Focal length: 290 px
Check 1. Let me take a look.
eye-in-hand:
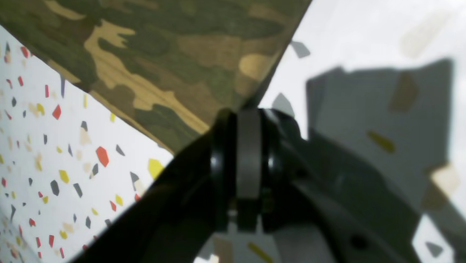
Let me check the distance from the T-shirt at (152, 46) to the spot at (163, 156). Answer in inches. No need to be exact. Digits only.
2
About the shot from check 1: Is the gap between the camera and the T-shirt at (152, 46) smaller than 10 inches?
Yep
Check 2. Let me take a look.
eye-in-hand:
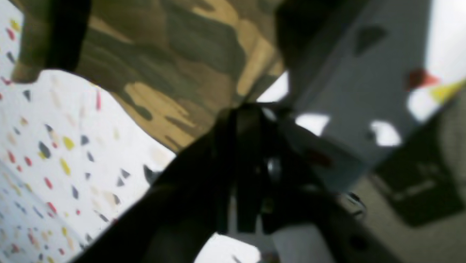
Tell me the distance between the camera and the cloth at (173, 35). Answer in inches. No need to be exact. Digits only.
5
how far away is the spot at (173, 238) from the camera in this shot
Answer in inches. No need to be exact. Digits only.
3
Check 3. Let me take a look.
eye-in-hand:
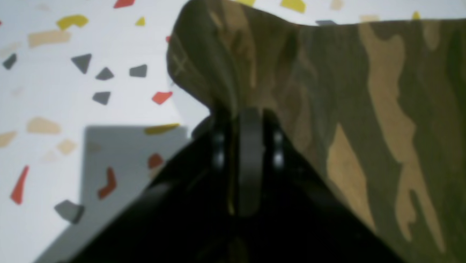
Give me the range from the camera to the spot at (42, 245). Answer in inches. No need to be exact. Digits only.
4
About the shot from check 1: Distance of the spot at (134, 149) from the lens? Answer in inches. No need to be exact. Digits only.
7
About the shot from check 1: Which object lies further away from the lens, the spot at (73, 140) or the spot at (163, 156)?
spot at (73, 140)
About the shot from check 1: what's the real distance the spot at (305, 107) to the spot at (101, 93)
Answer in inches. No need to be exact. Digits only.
5
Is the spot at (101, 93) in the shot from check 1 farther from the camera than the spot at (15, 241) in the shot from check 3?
Yep
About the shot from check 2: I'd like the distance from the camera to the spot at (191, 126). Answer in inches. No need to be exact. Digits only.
5
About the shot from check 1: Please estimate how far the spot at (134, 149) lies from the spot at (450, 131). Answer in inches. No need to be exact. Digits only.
6
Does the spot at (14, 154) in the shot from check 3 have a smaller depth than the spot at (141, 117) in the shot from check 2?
Yep
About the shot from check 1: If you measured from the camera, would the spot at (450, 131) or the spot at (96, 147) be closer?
spot at (450, 131)
